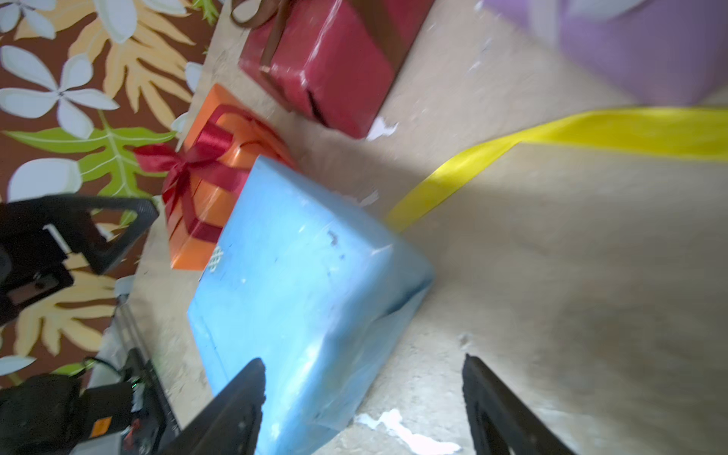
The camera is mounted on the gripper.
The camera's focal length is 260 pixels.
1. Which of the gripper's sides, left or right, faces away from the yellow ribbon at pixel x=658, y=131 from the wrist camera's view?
Left
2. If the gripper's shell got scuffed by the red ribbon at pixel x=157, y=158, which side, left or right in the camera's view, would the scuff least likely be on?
Right
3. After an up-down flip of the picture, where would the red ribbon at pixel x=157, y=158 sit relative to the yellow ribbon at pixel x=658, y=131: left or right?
Left
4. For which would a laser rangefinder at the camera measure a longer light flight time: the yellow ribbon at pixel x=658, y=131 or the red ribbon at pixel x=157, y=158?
The red ribbon
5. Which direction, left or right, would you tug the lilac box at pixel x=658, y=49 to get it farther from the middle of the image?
Right
